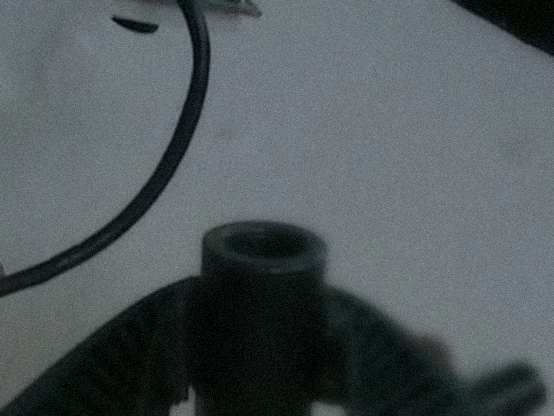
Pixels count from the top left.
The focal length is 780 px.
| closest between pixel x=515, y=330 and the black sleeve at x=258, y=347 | black sleeve at x=258, y=347 |
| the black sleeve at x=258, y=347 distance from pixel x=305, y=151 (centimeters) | 25.2 |
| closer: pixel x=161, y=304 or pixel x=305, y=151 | pixel x=161, y=304 |
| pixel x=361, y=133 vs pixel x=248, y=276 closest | pixel x=248, y=276 |
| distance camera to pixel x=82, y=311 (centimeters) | 27.3 |
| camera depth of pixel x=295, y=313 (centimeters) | 11.9 |
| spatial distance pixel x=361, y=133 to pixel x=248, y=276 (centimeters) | 28.2 |
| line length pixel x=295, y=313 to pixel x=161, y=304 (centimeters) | 2.2 |
